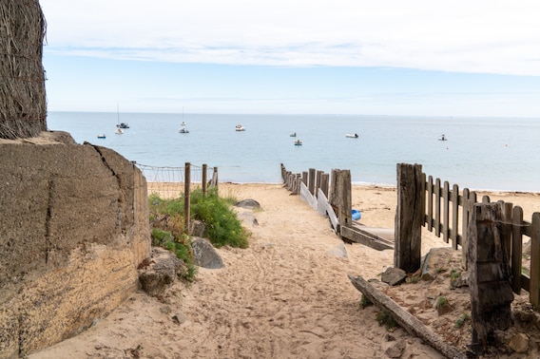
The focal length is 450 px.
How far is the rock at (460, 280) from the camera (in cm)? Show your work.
Edge pixels: (449, 280), (468, 280)
Physical size ≈ 21.7 cm
Apparent size = 468 − 449 = 19 px
Depth = focal length × physical size ÷ apparent size = 450 × 21.7 ÷ 19 = 513.9 cm
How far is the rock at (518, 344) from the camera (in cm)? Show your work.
Edge pixels: (508, 343), (528, 343)
Physical size ≈ 18.1 cm
Apparent size = 528 − 508 = 20 px
Depth = focal length × physical size ÷ apparent size = 450 × 18.1 ÷ 20 = 407.3 cm
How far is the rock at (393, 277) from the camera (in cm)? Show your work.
Edge pixels: (380, 276), (406, 276)
Physical size ≈ 38.9 cm
Apparent size = 406 − 380 = 26 px
Depth = focal length × physical size ÷ apparent size = 450 × 38.9 ÷ 26 = 673.3 cm
